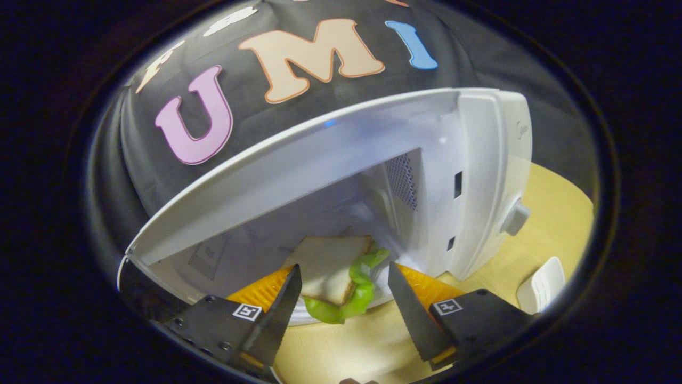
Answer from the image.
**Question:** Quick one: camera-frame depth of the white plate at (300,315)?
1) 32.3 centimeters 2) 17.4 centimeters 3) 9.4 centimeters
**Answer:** 2

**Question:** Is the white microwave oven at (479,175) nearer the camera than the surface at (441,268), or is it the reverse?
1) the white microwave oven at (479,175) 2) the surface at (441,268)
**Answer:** 1

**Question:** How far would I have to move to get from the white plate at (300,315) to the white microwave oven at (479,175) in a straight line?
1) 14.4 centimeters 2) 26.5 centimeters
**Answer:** 2

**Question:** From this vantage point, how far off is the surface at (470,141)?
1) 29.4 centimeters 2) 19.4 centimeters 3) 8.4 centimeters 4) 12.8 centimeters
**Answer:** 3

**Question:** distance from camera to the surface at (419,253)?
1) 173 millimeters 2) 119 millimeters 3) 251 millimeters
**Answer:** 1

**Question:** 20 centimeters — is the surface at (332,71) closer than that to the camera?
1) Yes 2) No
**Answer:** 2

